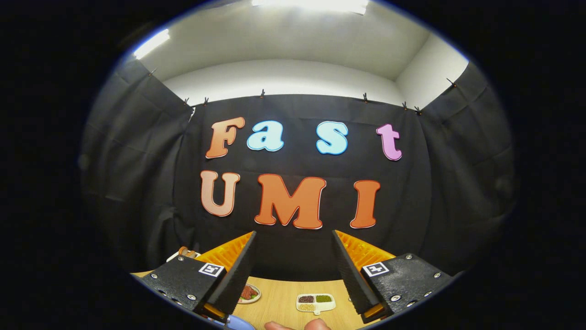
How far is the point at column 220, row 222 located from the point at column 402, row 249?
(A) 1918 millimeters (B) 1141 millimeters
(B)
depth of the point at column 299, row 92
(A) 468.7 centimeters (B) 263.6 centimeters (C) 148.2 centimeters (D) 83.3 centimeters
(C)
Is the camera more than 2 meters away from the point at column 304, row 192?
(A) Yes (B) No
(B)
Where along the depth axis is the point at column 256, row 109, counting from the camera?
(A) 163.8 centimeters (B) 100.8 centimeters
(B)
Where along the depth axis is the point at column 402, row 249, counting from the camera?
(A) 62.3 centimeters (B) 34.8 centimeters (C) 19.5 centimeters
(A)
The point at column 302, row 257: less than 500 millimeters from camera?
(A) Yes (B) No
(B)
